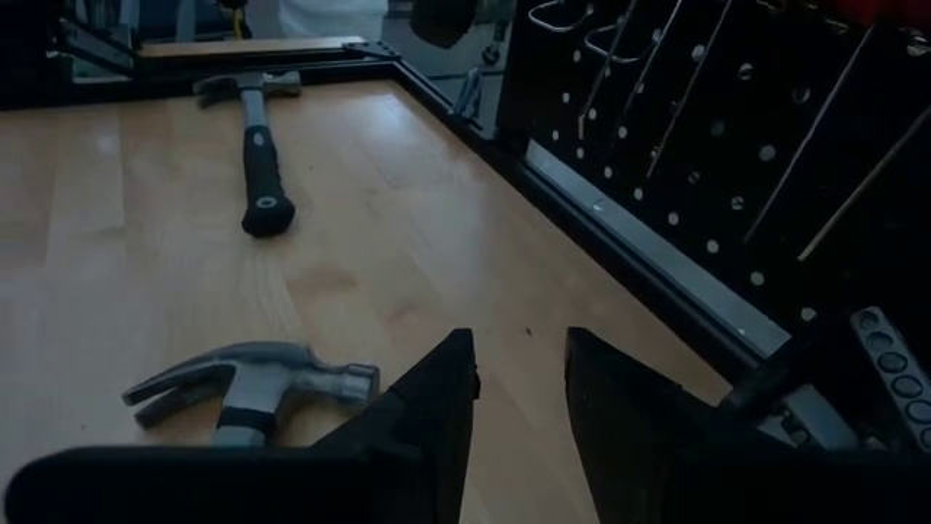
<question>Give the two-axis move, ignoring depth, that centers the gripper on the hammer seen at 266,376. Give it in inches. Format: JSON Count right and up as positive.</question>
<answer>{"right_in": -4.2, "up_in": -2.9}</answer>
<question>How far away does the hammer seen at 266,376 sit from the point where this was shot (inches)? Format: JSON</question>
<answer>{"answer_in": 8.9}</answer>
